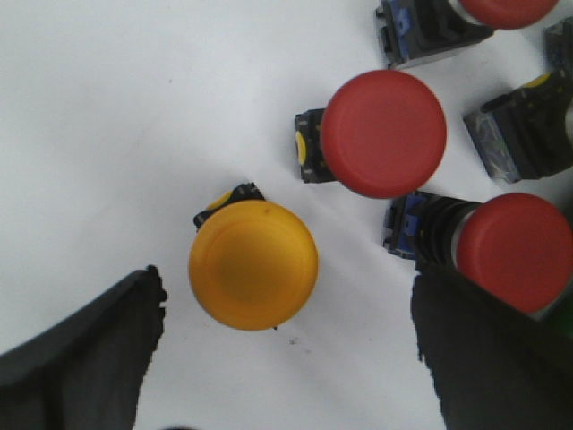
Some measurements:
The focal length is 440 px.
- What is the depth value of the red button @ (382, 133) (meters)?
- 0.129 meters, roughly.
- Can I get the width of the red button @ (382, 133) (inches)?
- Just about 1.5 inches.
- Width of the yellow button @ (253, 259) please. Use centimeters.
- Somewhere near 3.7 centimeters.
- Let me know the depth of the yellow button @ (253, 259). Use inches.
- About 5.0 inches.
